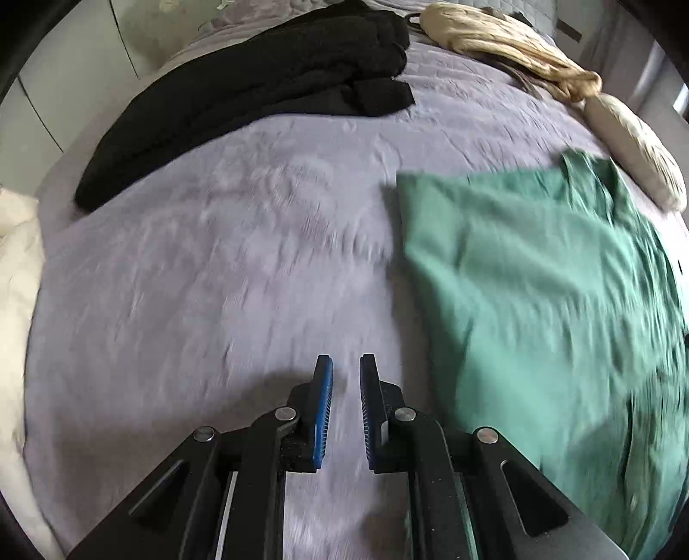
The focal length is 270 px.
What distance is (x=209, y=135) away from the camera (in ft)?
0.639

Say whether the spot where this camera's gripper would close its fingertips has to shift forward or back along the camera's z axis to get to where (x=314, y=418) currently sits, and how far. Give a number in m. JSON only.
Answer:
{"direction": "back", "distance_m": 0.055}

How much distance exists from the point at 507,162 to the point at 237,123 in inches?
10.62

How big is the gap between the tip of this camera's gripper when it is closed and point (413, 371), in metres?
0.043

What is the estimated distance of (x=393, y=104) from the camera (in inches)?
8.90

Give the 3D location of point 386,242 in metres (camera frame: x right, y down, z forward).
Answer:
(0.027, -0.032, 0.173)

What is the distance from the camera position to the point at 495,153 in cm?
21.3

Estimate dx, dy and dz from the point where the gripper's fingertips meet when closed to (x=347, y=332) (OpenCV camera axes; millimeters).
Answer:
(1, -11, 21)

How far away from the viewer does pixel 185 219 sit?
0.169 metres

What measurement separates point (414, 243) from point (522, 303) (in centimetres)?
8.4

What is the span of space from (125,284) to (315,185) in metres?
0.168

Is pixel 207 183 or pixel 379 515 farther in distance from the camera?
pixel 207 183

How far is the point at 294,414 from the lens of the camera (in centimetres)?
7.5

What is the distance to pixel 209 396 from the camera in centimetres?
13.4

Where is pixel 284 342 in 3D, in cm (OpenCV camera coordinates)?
(-3.5, 3.0, 14.7)

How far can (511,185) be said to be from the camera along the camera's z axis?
18.9 cm

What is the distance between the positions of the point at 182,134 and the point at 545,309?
343 mm

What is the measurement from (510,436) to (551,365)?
59 millimetres

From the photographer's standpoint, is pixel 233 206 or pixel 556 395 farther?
pixel 233 206

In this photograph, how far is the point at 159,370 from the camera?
0.448ft

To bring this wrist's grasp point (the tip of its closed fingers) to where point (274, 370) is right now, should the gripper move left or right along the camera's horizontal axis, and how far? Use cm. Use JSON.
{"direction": "left", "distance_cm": 3.9}

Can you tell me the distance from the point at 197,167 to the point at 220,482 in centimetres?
22.7

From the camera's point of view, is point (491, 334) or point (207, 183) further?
point (207, 183)

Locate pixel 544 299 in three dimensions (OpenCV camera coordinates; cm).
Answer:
(13.9, 0.6, 14.6)

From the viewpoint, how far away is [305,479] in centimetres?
12.3
